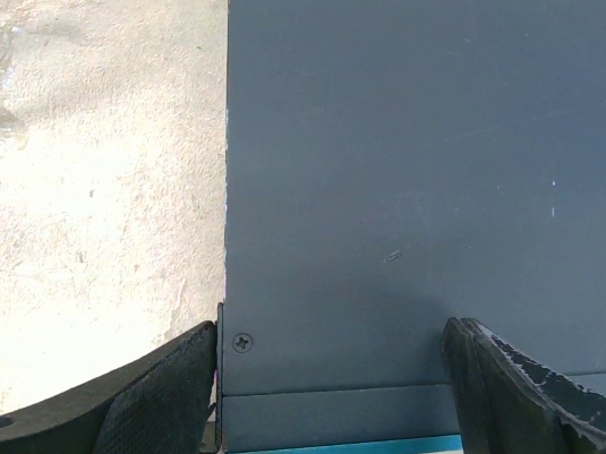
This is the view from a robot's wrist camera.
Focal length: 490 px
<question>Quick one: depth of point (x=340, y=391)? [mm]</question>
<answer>about 144 millimeters</answer>
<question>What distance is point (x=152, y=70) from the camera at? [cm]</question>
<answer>about 19.9 centimeters</answer>
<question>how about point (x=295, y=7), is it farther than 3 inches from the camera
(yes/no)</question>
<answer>yes</answer>
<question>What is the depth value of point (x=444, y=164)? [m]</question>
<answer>about 0.162 meters</answer>
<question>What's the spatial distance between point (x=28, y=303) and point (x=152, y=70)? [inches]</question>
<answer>about 3.8 inches</answer>
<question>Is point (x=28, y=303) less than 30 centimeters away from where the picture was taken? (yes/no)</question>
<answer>yes</answer>
